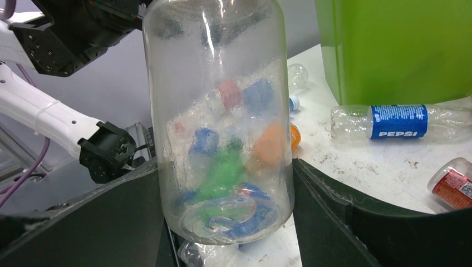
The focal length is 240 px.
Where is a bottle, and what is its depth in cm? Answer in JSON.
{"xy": [438, 122], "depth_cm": 37.6}
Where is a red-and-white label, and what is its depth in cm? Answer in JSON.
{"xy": [453, 188], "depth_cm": 27.6}
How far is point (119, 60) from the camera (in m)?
0.64
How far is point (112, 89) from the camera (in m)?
0.66
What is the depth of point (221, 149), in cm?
9.6
